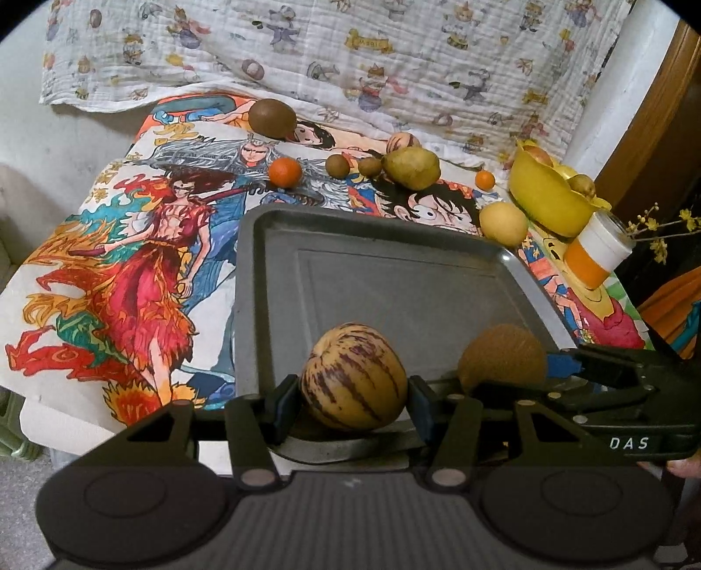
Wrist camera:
camera-to-surface at (510, 333) distance: 19 cm
farther of the surface at (147, 166) and the surface at (594, 405): The surface at (147, 166)
range to the surface at (380, 317): 23 cm
line length the surface at (380, 317) to the surface at (147, 166): 26 cm
depth reading for the surface at (129, 189): 22 cm
depth at the surface at (409, 174): 36 cm
estimated depth of the surface at (396, 234): 30 cm
dist the surface at (396, 234) to the surface at (510, 333): 15 cm
